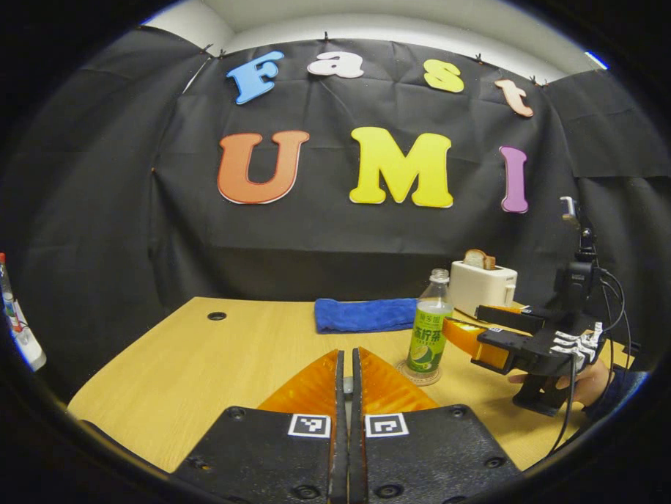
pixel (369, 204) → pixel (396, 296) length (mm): 344
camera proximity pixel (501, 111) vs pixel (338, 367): pixel (338, 367)
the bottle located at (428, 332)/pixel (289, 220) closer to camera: bottle located at (428, 332)
